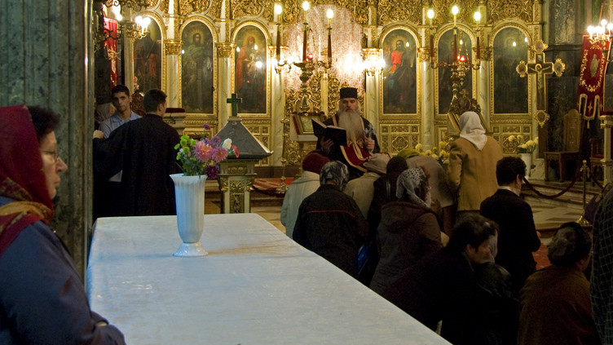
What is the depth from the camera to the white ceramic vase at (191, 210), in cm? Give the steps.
Opposite edges: (189, 175), (188, 256)
Real size across the view ≈ 32.9 cm
Apparent size = sqrt((189 - 188)^2 + (256 - 175)^2) = 81 px
Focal length ≈ 800 px
Depth = focal length * real size / apparent size = 800 * 32.9 / 81 = 324.9 cm
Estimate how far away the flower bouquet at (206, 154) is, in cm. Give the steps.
Opposite edges: (186, 176), (228, 138)
Real size across the view ≈ 23.1 cm
Apparent size = sqrt((228 - 186)^2 + (176 - 138)^2) = 57 px
Depth = focal length * real size / apparent size = 800 * 23.1 / 57 = 324.2 cm
